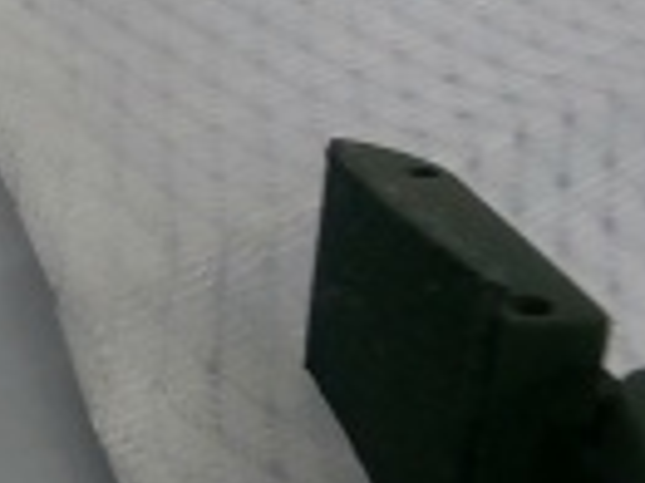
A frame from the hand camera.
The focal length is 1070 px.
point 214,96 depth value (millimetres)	133
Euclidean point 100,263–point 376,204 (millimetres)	39
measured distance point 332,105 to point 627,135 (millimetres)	36
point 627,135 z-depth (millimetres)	141
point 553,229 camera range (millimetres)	122
